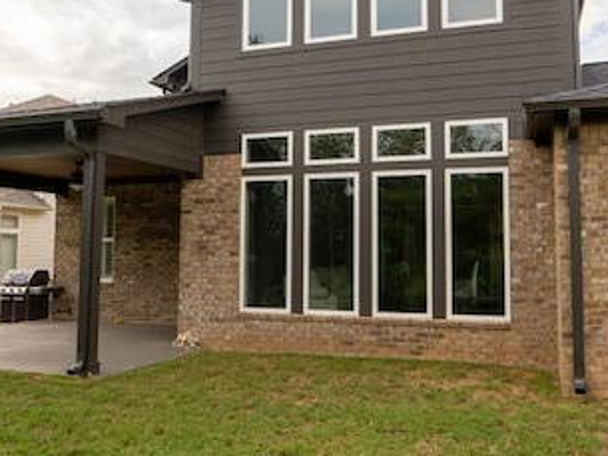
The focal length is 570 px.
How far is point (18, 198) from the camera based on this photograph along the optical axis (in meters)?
17.1

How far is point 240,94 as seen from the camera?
894cm

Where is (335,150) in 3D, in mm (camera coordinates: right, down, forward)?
(489, -1148, 8278)

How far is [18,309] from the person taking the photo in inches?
491

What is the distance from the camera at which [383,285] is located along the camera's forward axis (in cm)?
793

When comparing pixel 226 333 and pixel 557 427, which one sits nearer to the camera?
pixel 557 427

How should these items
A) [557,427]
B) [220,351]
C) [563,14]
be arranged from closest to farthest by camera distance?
[557,427], [563,14], [220,351]

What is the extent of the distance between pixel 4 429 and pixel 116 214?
280 inches

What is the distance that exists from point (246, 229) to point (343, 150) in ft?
6.42

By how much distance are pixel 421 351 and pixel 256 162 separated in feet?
12.2

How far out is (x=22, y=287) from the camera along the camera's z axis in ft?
41.6

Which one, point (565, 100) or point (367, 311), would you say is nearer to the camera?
point (565, 100)

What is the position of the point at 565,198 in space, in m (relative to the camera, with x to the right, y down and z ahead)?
(2.84, -0.33, 5.97)

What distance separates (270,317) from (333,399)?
8.82ft

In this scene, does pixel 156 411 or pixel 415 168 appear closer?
pixel 156 411

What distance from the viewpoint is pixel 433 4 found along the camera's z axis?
7.76 metres

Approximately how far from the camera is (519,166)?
7.23 m

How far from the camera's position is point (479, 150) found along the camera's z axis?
746 centimetres

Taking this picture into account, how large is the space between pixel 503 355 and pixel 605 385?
1.54 metres

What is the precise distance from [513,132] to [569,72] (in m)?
1.04

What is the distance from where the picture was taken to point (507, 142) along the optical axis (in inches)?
288

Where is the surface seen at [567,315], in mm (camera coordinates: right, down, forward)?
(2815, 929, 5923)

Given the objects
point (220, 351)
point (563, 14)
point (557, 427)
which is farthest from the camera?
point (220, 351)
